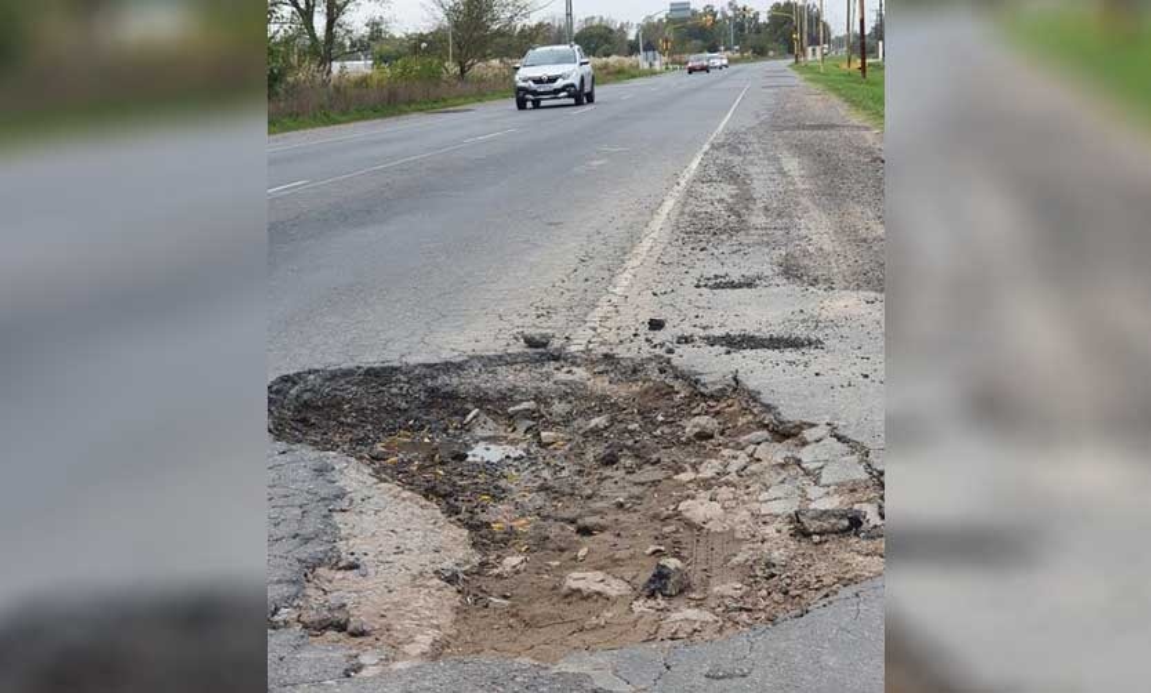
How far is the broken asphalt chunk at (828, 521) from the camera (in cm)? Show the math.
Edges: (793, 522), (863, 521)
Physical size ≈ 18.0 cm
Apparent size = √((863 − 793)² + (522 − 521)²) = 70 px
Focal length ≈ 1280 px
Distance = focal length × physical size / apparent size = 1280 × 18.0 / 70 = 329.1 cm
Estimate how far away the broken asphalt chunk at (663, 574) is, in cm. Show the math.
Edges: (644, 583), (688, 583)
Physical size ≈ 10.4 cm
Apparent size = 688 − 644 = 44 px
Distance = focal length × physical size / apparent size = 1280 × 10.4 / 44 = 302.5 cm
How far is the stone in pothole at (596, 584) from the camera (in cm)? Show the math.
Edges: (562, 581), (631, 588)
Physical size ≈ 16.4 cm
Apparent size = √((631 − 562)² + (588 − 581)²) = 69 px
Distance = focal length × physical size / apparent size = 1280 × 16.4 / 69 = 304.2 cm
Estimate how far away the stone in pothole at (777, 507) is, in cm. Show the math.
Edges: (759, 507), (798, 506)
Physical size ≈ 10.6 cm
Apparent size = √((798 − 759)² + (507 − 506)²) = 39 px
Distance = focal length × physical size / apparent size = 1280 × 10.6 / 39 = 347.9 cm
